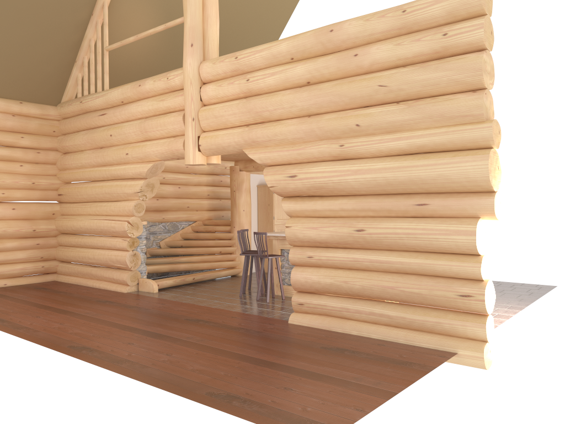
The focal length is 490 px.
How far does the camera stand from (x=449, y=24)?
20.4 ft

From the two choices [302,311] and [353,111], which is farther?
[302,311]

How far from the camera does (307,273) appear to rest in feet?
24.4

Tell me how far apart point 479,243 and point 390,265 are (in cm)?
118

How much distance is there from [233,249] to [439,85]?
26.1 ft

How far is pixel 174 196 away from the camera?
1295cm

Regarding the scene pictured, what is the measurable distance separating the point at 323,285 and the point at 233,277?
563cm

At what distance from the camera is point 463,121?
19.7ft

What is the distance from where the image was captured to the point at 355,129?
689 centimetres

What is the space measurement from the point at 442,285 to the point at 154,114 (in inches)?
265

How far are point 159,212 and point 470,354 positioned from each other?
29.2ft

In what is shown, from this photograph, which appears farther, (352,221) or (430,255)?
(352,221)

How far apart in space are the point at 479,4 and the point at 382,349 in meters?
4.35

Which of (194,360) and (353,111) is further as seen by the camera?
(353,111)

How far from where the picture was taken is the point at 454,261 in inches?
237

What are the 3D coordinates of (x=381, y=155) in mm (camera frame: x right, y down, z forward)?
(1365, -780, 6745)

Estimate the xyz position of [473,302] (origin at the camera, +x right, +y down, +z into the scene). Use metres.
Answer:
(2.28, 1.09, 5.85)

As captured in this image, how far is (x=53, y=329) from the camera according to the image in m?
7.27

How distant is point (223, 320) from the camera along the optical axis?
7.77m

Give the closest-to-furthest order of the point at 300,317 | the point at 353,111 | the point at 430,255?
the point at 430,255, the point at 353,111, the point at 300,317

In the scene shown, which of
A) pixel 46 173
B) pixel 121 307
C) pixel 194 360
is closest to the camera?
pixel 194 360

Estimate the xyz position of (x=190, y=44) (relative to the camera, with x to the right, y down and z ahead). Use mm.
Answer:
(-1685, -3071, 8974)

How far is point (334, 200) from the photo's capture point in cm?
725
